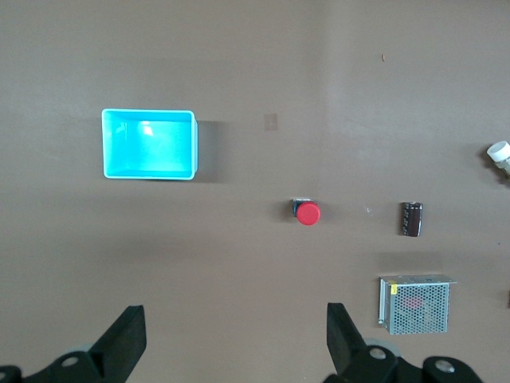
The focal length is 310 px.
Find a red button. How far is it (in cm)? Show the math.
Position in the image: (308, 211)
Edges: (296, 213), (319, 213)
Size in pixels = 319 − 296 = 23 px
Actual size ≈ 3.7 cm
Distance from the camera = focal length × actual size / size in pixels = 310 × 3.7 / 23 = 49.9 cm
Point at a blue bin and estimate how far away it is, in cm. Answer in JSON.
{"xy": [147, 144], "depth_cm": 55.6}
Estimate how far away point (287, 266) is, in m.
0.589
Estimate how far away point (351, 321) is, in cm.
13.0
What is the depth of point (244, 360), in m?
0.612
